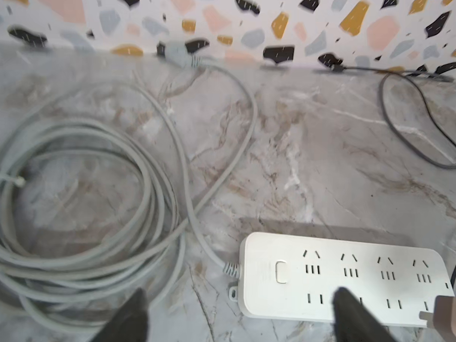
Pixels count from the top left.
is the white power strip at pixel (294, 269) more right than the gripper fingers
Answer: yes
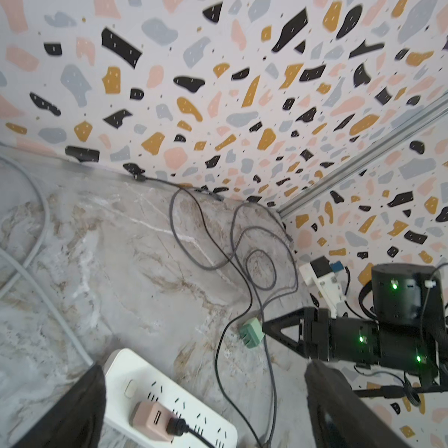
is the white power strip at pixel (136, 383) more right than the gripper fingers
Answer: no
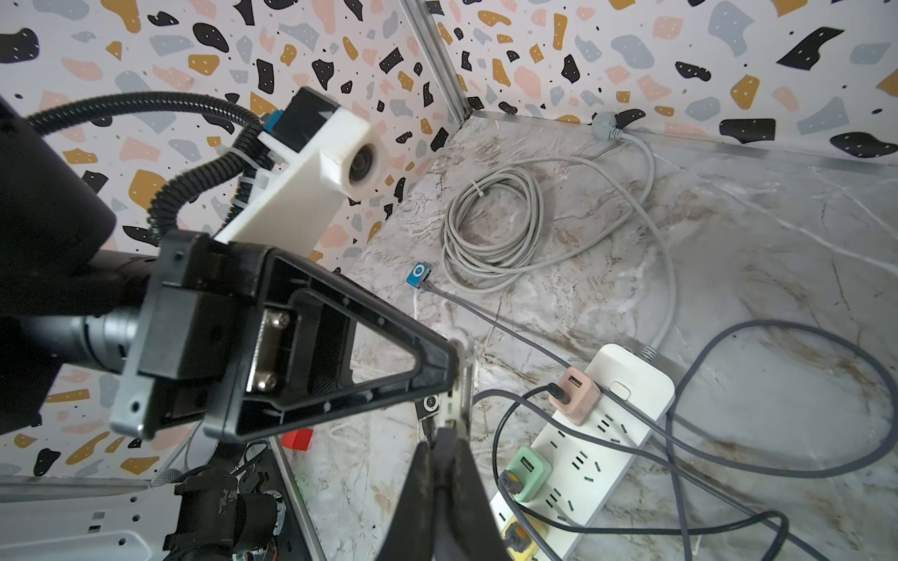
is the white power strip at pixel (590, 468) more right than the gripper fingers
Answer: yes
